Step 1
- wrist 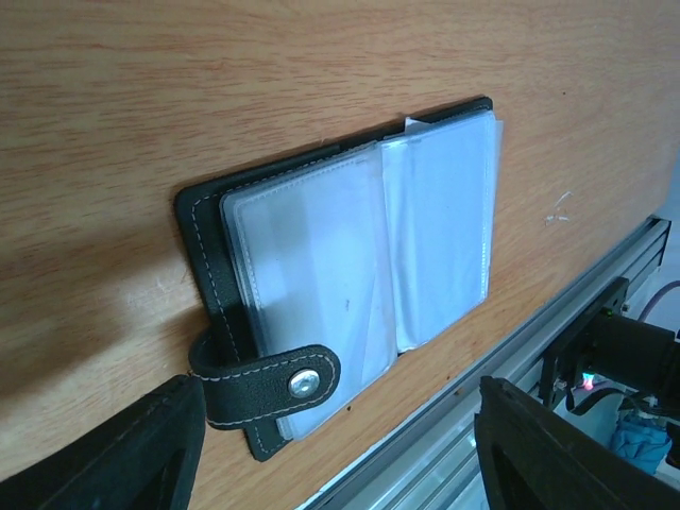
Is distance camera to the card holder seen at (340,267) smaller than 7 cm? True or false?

false

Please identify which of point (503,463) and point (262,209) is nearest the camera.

point (503,463)

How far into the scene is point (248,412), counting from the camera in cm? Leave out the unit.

12

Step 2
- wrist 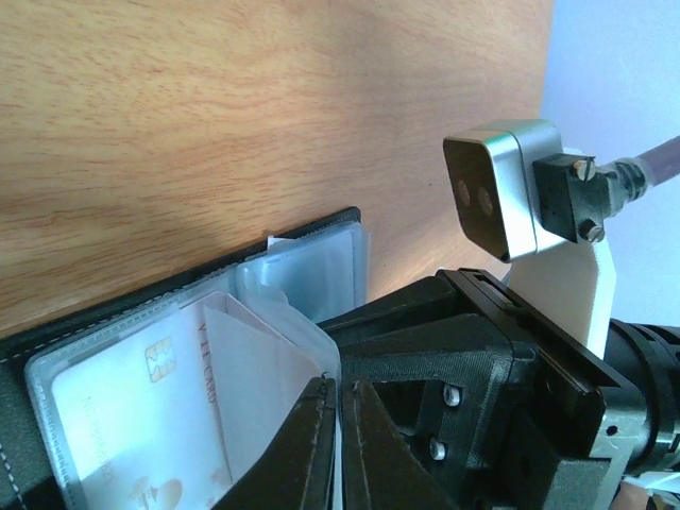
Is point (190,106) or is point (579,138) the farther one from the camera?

point (579,138)

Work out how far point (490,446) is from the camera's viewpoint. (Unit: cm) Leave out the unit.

13

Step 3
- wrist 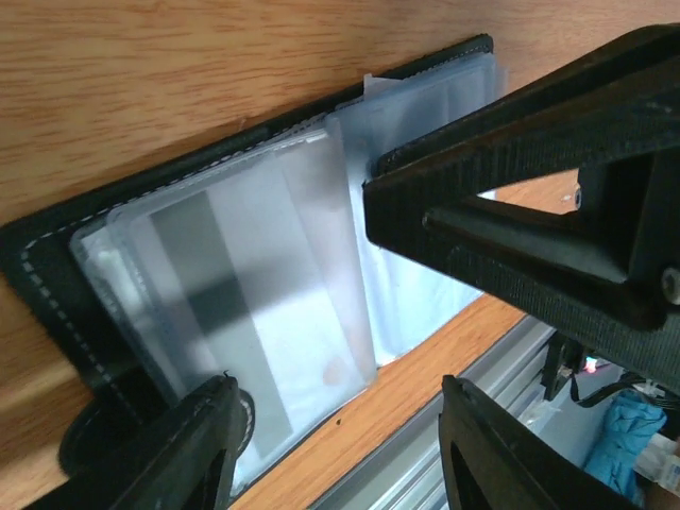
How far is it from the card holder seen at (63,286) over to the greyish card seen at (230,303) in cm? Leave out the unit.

3

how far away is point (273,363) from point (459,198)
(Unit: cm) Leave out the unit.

7

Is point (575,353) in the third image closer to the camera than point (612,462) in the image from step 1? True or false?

false

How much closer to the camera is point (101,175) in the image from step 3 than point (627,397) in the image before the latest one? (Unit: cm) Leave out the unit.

3

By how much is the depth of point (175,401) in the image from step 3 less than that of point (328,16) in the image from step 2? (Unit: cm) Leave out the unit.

7

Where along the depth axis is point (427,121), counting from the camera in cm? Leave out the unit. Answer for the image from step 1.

17

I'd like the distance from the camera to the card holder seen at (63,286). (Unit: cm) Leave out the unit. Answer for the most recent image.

8

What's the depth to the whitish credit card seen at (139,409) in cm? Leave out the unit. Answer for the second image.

11

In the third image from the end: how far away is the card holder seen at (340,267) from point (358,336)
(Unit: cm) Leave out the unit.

3

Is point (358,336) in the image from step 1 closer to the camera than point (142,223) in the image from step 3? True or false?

false

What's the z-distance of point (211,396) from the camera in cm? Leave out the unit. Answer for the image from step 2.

14

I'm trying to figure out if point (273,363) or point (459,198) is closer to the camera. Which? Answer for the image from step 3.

point (459,198)

